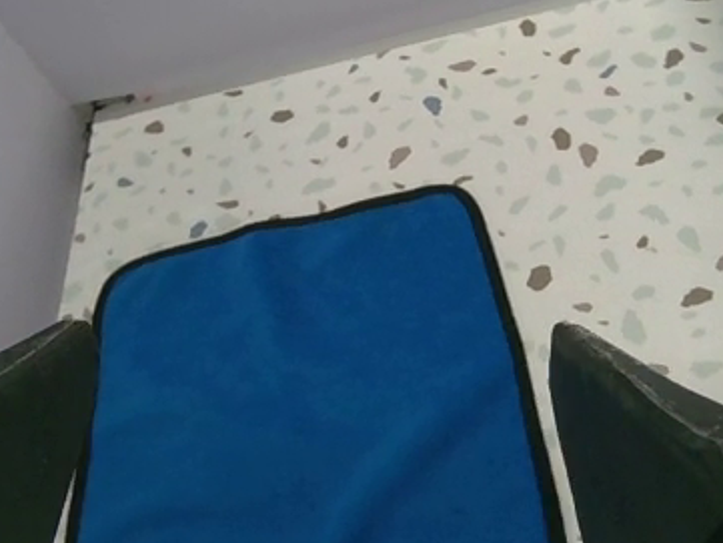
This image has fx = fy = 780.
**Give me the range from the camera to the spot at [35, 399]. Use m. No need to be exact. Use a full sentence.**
The depth of the spot at [35, 399] is 0.12 m.

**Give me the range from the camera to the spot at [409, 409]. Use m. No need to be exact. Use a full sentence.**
The camera is separated from the spot at [409, 409] by 0.46 m.

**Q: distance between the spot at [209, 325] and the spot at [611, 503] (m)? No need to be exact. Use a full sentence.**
Going straight from the spot at [209, 325] to the spot at [611, 503] covers 0.43 m.

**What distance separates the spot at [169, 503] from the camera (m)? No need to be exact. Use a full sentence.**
By my estimate, the spot at [169, 503] is 0.47 m from the camera.

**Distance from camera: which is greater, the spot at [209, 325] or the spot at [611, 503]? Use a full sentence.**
In this photo, of the spot at [209, 325] and the spot at [611, 503], the more distant one is the spot at [209, 325].

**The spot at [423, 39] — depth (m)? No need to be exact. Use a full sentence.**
The range from the camera to the spot at [423, 39] is 0.63 m.

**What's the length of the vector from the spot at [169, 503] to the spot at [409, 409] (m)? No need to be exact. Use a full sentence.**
The direct distance between the spot at [169, 503] and the spot at [409, 409] works out to 0.15 m.

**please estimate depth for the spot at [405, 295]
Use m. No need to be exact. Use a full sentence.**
The estimated depth of the spot at [405, 295] from the camera is 0.50 m.

